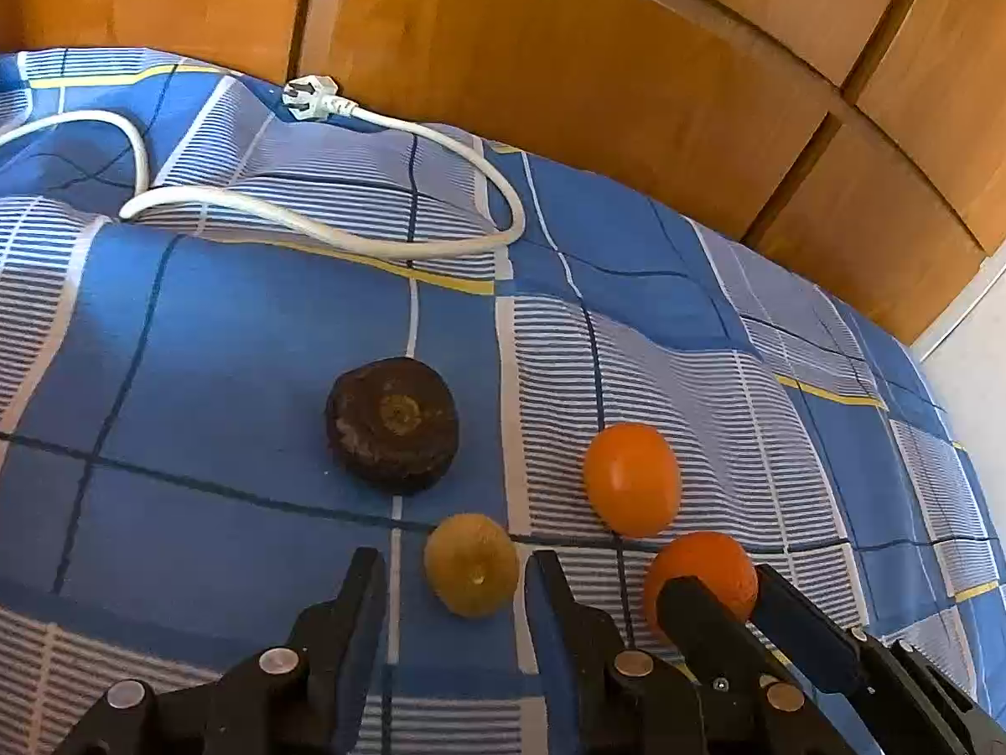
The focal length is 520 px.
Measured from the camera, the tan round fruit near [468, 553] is thirteen centimetres away.
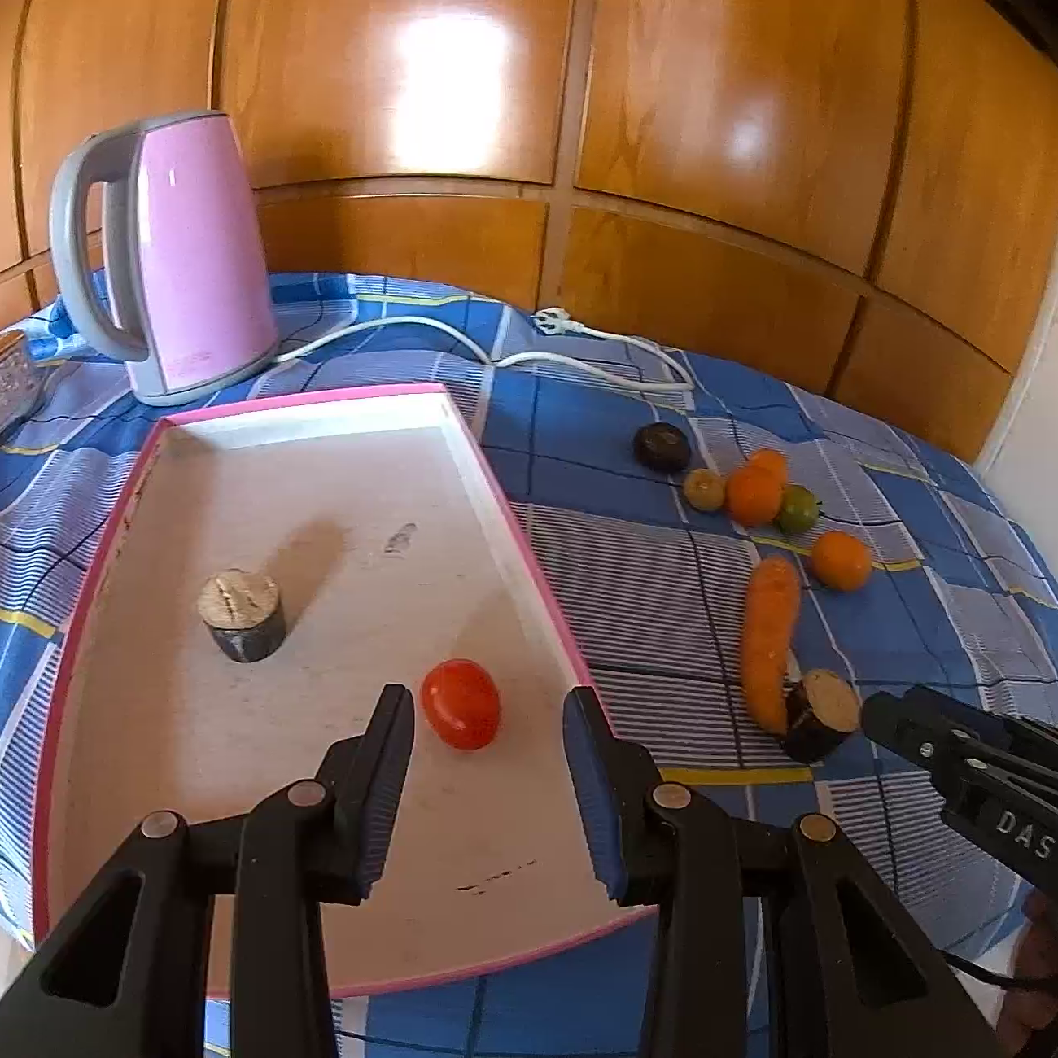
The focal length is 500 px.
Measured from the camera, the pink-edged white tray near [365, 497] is twenty-five centimetres away.
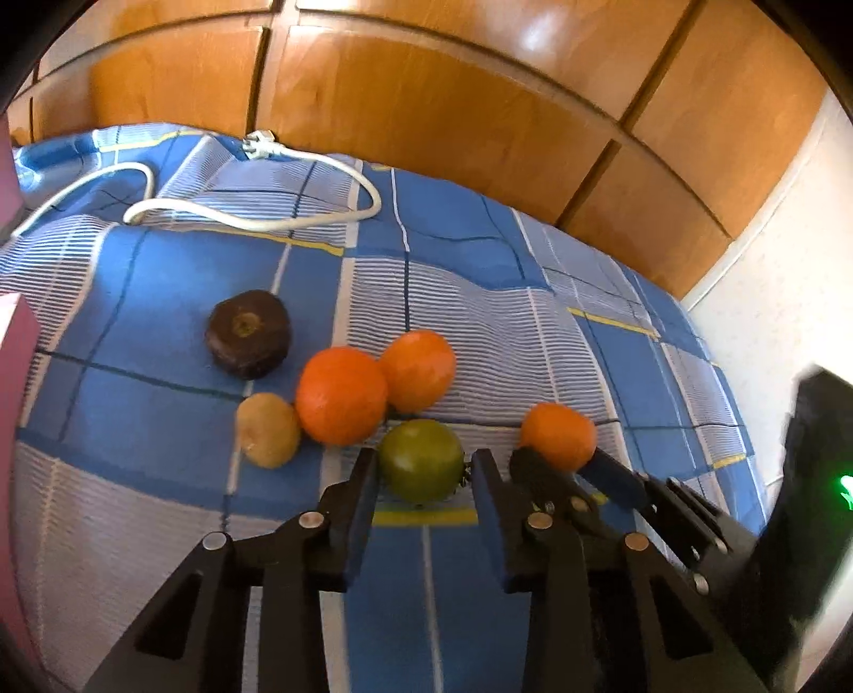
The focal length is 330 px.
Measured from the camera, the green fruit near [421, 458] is ten centimetres away.
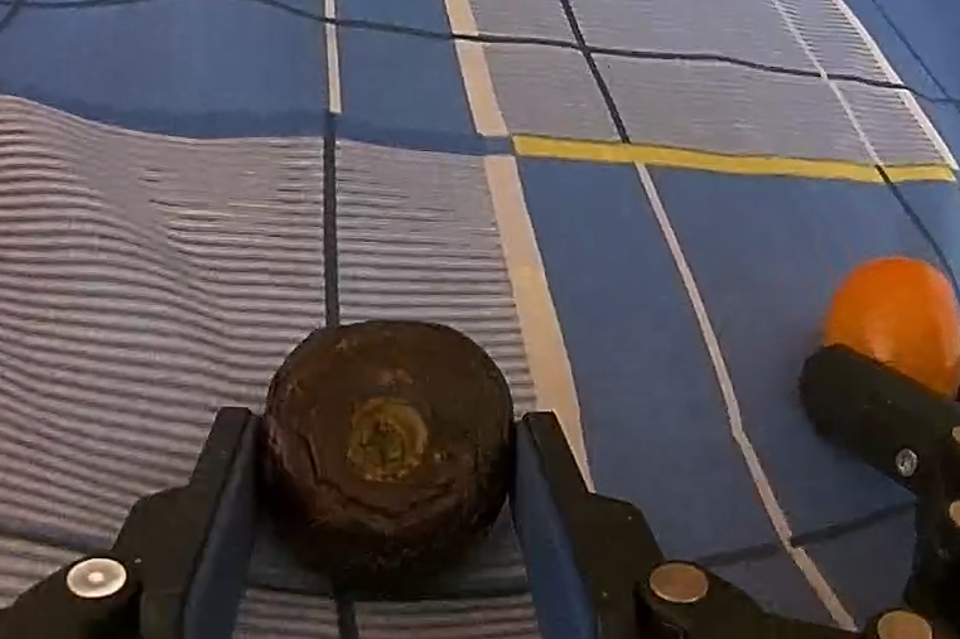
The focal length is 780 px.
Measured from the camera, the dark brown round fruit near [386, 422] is eleven centimetres away.
